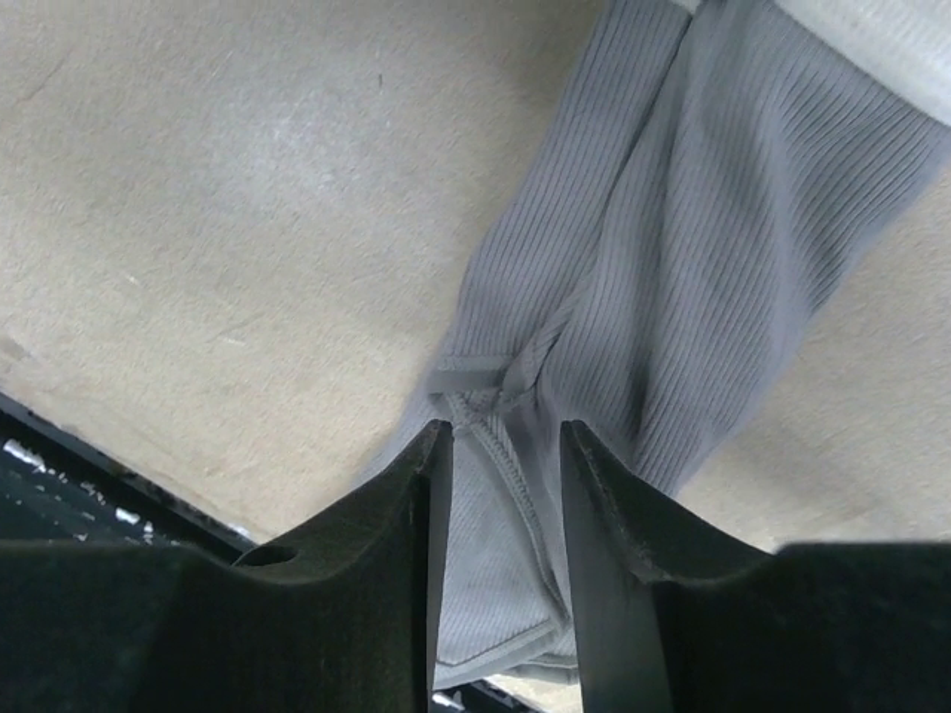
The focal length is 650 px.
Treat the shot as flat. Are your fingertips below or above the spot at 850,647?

In the shot, the fingertips are above the spot at 850,647.

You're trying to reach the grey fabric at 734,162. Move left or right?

Right, no doubt.

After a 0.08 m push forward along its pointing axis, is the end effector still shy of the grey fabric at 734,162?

No

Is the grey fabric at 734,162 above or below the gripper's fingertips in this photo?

The grey fabric at 734,162 appears above the gripper's fingertips in the photo.

